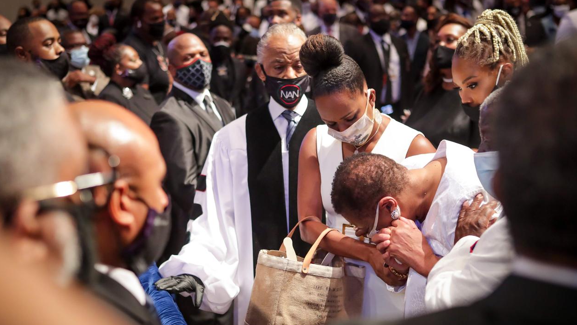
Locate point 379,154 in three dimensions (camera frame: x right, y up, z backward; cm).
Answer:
(37, 3, -230)

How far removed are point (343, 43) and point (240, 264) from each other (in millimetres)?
4541

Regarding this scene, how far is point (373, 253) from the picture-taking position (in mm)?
2340

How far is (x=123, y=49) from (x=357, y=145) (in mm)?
3165

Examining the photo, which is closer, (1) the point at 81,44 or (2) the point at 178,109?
(2) the point at 178,109

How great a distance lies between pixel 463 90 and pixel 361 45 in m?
4.50

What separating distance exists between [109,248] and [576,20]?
1.76 metres

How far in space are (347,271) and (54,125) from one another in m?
1.61

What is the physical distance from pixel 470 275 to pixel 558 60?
65cm

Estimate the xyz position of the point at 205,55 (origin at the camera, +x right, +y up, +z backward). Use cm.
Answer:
(-65, 84, -447)

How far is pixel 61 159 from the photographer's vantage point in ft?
3.50

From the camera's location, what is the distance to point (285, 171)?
3.28 meters

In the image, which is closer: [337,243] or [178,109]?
[337,243]

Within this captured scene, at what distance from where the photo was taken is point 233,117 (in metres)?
4.76

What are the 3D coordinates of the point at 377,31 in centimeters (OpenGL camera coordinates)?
(123, 183, -792)

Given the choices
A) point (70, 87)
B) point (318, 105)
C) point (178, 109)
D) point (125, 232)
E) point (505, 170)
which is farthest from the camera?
point (70, 87)

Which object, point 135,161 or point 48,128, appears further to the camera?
point 135,161

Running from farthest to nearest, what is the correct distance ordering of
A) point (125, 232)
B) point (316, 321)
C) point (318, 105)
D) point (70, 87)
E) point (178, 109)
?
point (70, 87) > point (178, 109) > point (318, 105) > point (316, 321) > point (125, 232)

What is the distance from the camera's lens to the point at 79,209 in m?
1.14

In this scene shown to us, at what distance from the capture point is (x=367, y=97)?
2724 mm

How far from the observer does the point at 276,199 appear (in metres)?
3.22

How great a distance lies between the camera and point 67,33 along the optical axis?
21.7 ft

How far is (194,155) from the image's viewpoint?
404 cm
